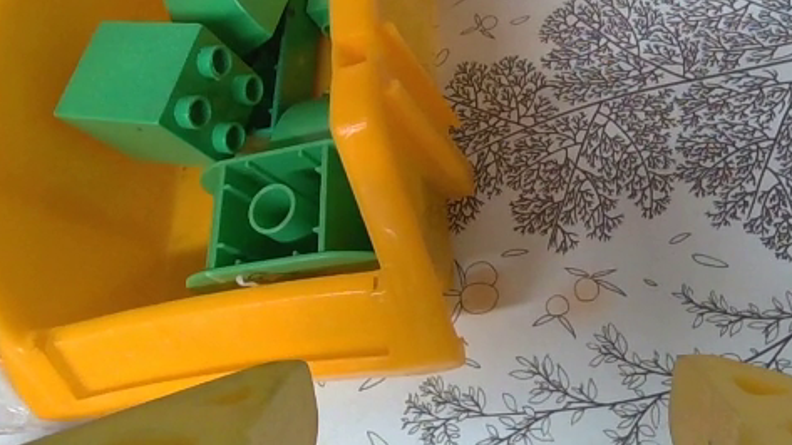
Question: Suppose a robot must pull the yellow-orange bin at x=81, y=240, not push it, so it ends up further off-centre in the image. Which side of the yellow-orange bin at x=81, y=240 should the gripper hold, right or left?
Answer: left

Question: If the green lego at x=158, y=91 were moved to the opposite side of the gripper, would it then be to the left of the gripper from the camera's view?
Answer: no

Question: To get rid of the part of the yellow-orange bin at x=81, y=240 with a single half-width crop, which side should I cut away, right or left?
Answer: left

